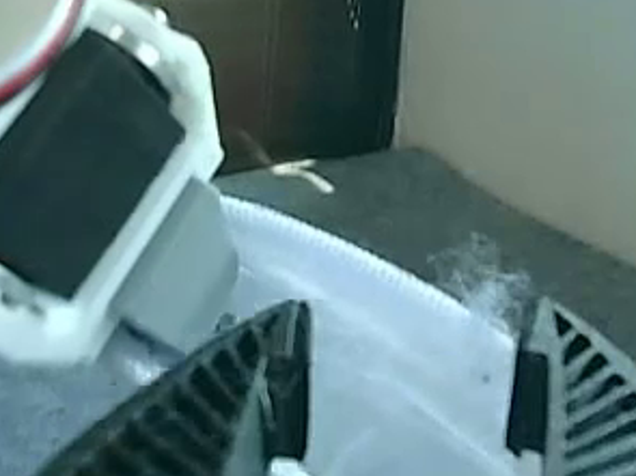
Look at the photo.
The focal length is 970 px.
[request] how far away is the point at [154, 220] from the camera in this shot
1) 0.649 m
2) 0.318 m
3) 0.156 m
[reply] 3
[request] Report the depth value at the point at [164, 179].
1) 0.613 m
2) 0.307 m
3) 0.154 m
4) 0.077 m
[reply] 3
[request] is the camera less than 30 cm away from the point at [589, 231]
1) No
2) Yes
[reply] 1
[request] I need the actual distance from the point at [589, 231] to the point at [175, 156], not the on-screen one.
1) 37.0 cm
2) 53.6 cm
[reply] 2
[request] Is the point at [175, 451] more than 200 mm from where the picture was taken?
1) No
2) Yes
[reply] 1
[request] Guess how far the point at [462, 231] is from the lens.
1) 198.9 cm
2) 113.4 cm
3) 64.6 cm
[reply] 3
